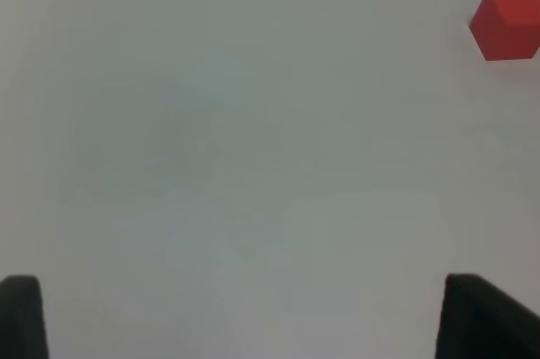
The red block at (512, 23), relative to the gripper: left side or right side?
Right for the red block at (512, 23).
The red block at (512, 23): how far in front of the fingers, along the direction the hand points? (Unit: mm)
About 364 mm.
